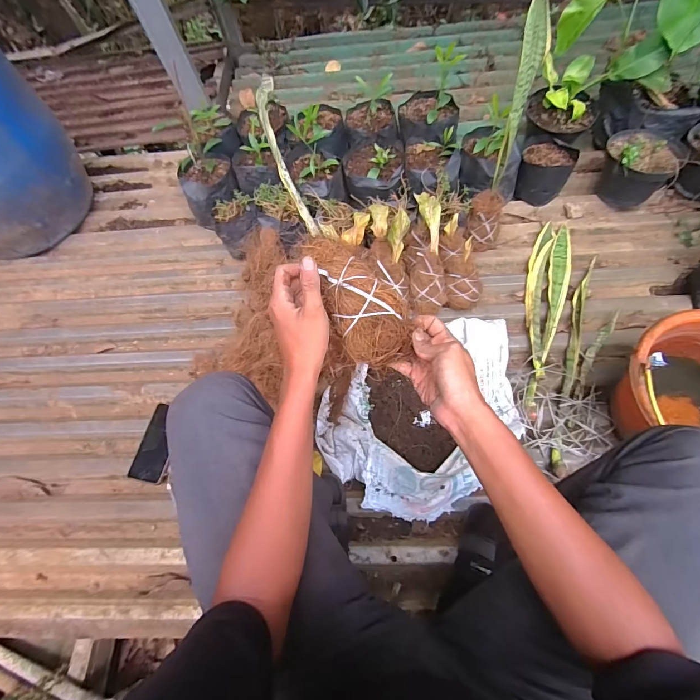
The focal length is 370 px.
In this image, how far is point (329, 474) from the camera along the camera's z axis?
756mm

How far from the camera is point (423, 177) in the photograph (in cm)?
88.4

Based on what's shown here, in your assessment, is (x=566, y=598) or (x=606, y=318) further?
(x=606, y=318)

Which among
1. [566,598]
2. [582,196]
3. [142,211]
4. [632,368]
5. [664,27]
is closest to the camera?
[566,598]

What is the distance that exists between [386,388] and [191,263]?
2.153ft

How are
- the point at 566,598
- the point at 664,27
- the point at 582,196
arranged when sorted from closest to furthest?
the point at 566,598 < the point at 664,27 < the point at 582,196

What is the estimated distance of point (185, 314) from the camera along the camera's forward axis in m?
0.963

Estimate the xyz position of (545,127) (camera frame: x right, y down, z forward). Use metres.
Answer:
(0.515, -0.585, 0.926)

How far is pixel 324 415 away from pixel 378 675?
0.438 m

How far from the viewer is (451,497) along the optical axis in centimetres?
65.9

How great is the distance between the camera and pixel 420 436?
2.396ft

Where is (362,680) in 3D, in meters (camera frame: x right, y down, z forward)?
(0.014, 0.349, 0.410)

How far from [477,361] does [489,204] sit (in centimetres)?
35.4

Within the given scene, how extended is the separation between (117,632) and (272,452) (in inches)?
23.19

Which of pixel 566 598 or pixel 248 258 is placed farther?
pixel 248 258

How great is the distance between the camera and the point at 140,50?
1.422m

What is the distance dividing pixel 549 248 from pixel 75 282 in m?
1.266

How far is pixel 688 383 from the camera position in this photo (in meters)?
0.704

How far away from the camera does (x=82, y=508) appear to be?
2.649 ft

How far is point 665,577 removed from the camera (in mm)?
336

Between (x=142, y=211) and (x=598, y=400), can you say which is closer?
(x=598, y=400)

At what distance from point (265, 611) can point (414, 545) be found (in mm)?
398

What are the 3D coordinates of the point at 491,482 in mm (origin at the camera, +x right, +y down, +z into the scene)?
(145, 135, 381)
